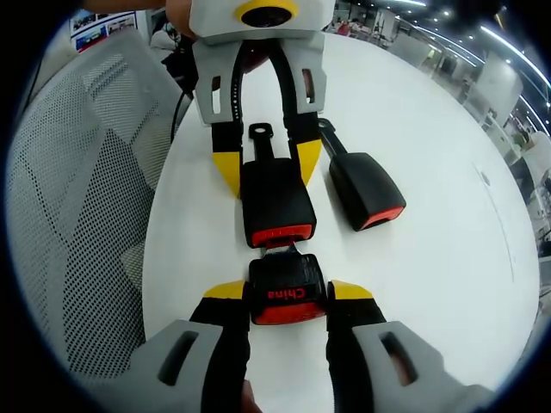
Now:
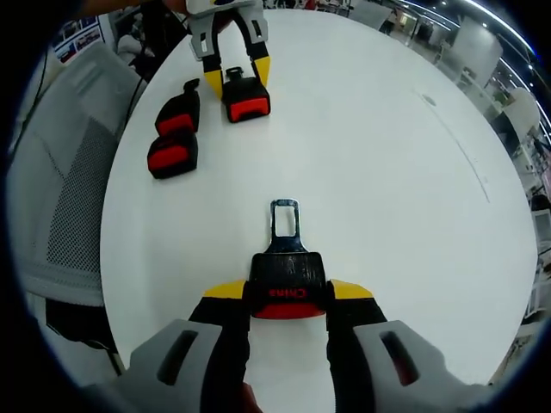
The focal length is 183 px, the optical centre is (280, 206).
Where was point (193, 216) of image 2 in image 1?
[313, 360]
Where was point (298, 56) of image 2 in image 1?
[383, 108]
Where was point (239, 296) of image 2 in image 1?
on the gripper
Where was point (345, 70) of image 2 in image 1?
[427, 138]
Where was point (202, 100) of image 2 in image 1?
hidden
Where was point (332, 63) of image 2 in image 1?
[415, 125]
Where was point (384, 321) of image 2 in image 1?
on the gripper
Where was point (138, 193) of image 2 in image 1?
hidden
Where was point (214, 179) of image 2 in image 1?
hidden
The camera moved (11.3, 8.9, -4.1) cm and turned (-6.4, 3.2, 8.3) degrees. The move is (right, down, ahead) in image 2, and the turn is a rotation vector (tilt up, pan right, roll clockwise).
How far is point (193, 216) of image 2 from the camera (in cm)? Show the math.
Same point in image 1: (313, 360)
Lens distortion: too large to triangulate
Depth: about 15.2 cm
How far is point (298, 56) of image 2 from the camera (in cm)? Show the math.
Same point in image 1: (383, 108)
Lens distortion: too large to triangulate
Depth: about 30.3 cm
